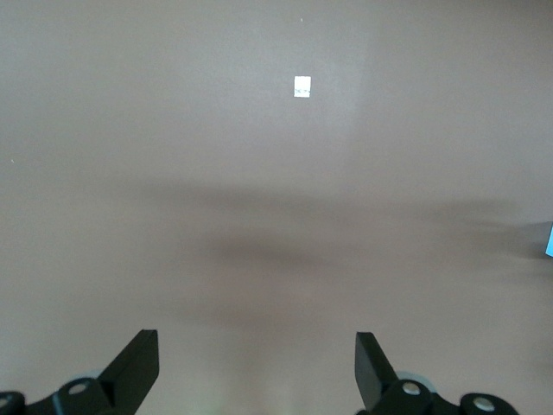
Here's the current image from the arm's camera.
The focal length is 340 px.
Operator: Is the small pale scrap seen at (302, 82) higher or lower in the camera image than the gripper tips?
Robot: The small pale scrap seen at (302, 82) is higher in the camera image.
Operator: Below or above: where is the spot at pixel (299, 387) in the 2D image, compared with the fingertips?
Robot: The spot at pixel (299, 387) appears below the fingertips in the 2D image.
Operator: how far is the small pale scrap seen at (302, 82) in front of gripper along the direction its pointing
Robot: 362 millimeters more.
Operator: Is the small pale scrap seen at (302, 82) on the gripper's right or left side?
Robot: Confirmed: right.
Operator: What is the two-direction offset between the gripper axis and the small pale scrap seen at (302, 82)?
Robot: Go 45 millimeters right and 226 millimeters up.
